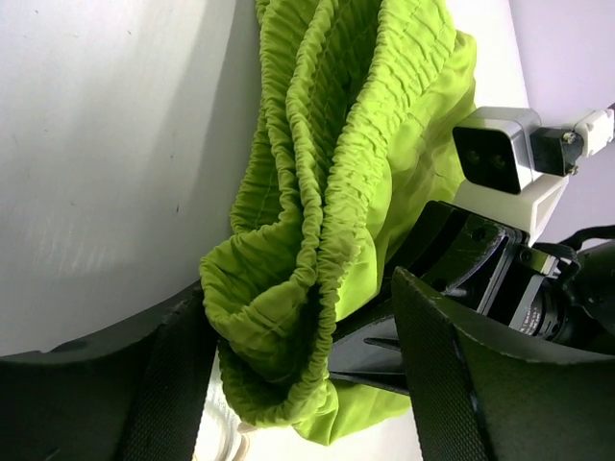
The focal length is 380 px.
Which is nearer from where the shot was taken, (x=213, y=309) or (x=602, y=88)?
(x=213, y=309)

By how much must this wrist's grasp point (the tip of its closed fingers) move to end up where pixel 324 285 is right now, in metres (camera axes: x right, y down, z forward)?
(0.005, -0.002, -0.033)

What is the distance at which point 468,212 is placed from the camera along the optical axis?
0.701 feet

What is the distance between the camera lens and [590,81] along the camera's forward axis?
24.84 inches

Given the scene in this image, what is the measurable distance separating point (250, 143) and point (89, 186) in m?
0.065

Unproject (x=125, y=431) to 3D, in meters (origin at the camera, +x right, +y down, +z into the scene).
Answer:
(-0.037, 0.037, 0.069)

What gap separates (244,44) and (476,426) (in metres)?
0.148

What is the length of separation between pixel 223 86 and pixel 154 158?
40 mm

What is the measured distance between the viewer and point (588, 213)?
0.801m

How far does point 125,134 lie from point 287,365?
0.093 metres

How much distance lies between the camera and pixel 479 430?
0.234 feet

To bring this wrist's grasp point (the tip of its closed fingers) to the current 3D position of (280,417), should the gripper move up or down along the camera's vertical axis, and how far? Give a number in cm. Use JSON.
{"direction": "down", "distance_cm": 4.3}

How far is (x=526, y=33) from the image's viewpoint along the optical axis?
0.559 m

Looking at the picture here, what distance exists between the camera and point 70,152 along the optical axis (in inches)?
3.94

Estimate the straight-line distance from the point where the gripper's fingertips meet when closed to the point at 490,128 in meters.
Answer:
0.133

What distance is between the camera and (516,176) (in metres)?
0.201

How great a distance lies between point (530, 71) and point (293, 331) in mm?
735

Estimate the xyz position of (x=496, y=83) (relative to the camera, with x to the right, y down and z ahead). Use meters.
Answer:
(0.264, -0.226, 0.514)

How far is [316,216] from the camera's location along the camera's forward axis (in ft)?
0.378

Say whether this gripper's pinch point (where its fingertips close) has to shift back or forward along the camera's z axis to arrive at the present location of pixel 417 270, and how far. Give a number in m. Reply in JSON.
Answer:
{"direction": "forward", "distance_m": 0.055}

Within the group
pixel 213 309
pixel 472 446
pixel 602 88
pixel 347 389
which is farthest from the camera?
pixel 602 88

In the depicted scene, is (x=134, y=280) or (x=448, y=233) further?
(x=448, y=233)

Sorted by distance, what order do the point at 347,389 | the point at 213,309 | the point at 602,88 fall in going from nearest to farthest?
the point at 213,309
the point at 347,389
the point at 602,88

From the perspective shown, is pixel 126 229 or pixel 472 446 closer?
pixel 472 446

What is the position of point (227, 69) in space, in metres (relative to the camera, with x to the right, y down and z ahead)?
(-0.033, -0.065, 0.137)

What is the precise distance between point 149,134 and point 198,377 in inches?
3.16

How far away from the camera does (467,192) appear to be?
0.762ft
